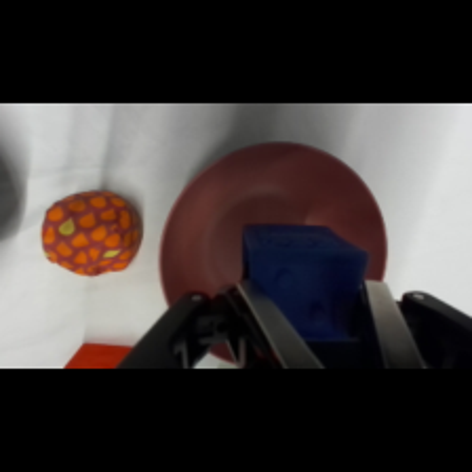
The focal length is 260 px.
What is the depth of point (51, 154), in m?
0.214
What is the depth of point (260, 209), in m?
0.237
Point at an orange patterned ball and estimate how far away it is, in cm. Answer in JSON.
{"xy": [91, 232], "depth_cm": 17.7}
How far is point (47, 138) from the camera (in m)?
0.211
